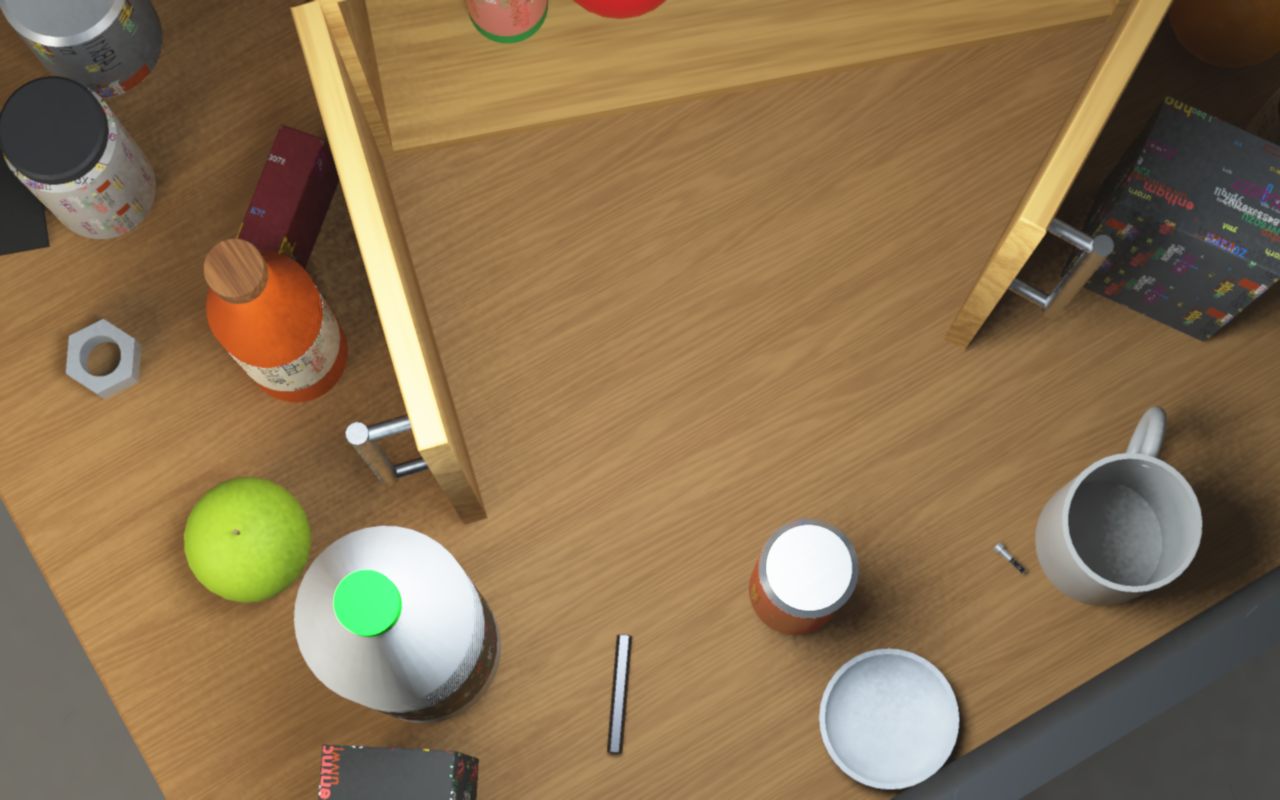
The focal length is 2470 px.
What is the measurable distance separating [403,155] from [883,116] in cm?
29.0

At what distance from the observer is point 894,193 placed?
1.480m

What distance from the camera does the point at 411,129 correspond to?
1471 mm

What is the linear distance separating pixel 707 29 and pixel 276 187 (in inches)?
11.00

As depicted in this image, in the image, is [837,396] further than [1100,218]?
Yes

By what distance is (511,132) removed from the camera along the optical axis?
1479 mm

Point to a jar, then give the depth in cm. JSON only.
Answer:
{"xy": [76, 157], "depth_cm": 134.2}

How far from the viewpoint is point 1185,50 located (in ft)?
4.902

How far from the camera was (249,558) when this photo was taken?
4.528ft

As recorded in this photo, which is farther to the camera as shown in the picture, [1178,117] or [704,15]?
[704,15]

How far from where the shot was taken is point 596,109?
57.98 inches

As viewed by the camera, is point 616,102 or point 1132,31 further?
point 616,102

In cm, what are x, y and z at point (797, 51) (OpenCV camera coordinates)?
(9.4, -20.9, 147.9)

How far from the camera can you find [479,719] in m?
1.429

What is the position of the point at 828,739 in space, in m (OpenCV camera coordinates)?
(0.108, 0.194, 1.409)

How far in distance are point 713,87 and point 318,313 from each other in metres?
0.295

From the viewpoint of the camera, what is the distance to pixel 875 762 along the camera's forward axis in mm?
1420

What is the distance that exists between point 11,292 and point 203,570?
0.725 feet
